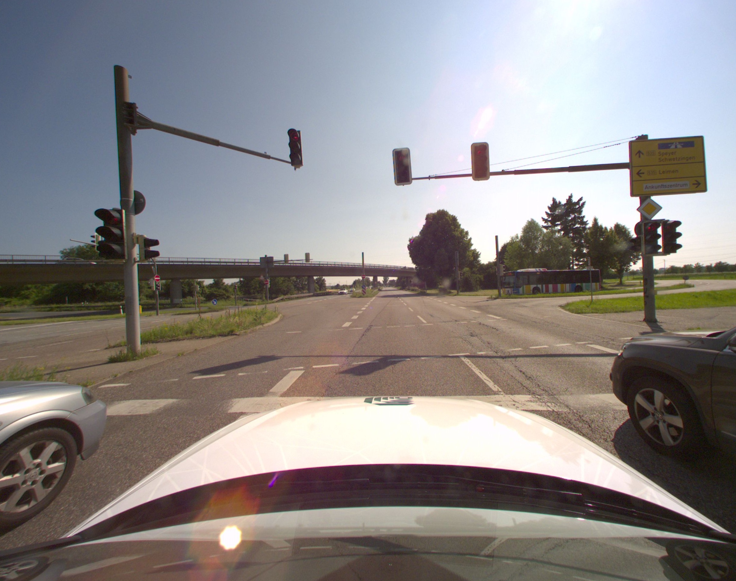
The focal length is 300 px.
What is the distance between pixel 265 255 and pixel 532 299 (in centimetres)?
3399

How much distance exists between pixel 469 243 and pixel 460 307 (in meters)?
33.1

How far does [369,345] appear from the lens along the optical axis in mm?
7745

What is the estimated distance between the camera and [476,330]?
9.56 metres

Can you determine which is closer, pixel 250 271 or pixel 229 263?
pixel 229 263

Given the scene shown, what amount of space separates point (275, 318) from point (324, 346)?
25.2ft

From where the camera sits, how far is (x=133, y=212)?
728 cm

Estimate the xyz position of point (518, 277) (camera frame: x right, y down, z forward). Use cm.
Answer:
(1636, -141, 3129)

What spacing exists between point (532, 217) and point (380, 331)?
4505cm

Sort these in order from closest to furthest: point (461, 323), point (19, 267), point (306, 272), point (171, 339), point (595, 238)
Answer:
point (171, 339)
point (461, 323)
point (19, 267)
point (595, 238)
point (306, 272)

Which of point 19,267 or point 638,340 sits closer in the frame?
point 638,340

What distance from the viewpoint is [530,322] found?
10885 millimetres

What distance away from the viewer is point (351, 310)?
20158 mm

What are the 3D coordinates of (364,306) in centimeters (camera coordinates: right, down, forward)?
(-25, 125, 2282)

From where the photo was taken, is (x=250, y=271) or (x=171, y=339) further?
(x=250, y=271)

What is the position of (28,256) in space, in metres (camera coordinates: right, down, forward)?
(-40.28, -3.99, 37.55)

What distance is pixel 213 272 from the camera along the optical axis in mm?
54942

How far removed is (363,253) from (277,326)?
3167cm

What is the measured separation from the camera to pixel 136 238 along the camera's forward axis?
7241mm

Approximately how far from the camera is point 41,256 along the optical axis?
125 ft

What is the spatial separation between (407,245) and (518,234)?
732 inches

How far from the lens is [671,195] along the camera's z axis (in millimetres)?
9868

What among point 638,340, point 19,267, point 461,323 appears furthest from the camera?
point 19,267
